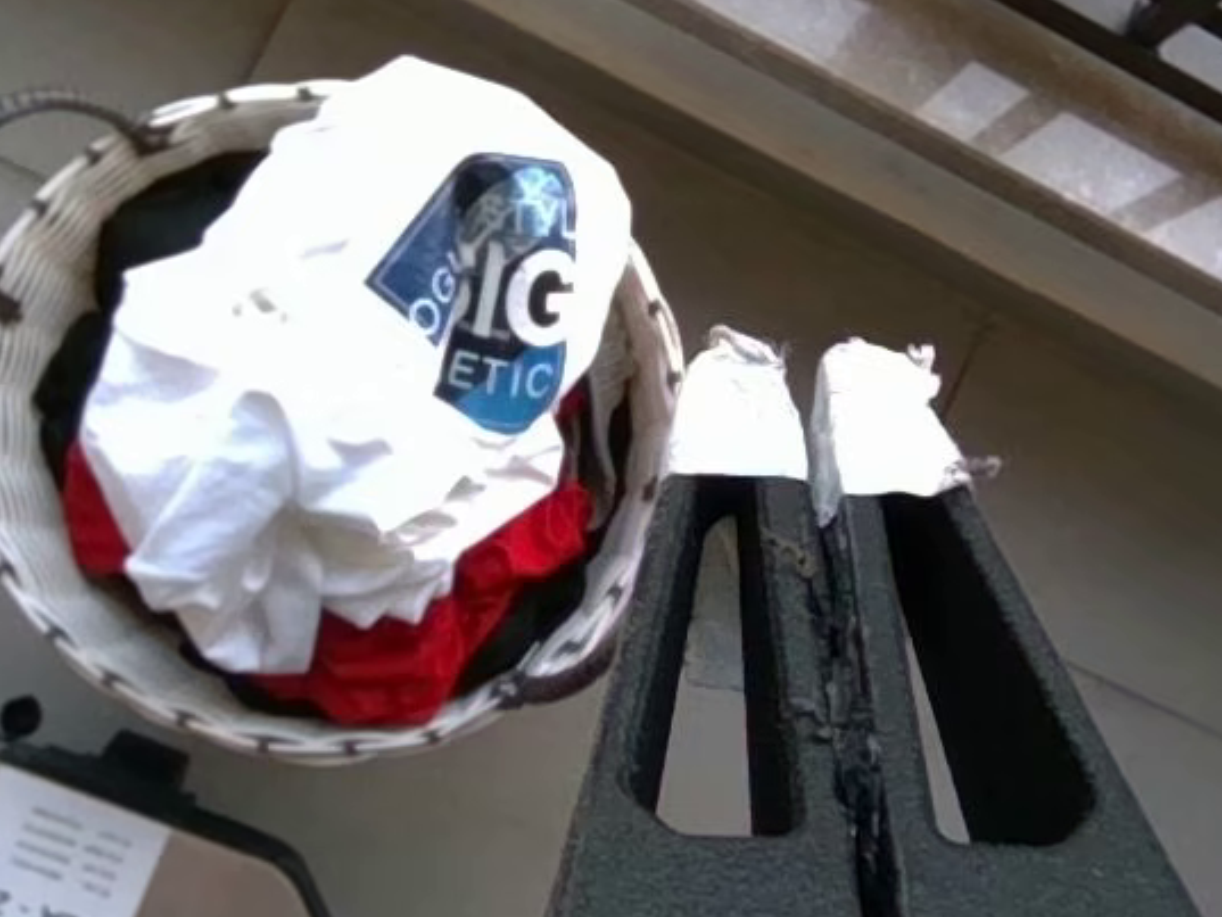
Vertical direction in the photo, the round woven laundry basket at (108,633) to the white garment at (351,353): up.
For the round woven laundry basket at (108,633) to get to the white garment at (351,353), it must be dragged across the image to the right.
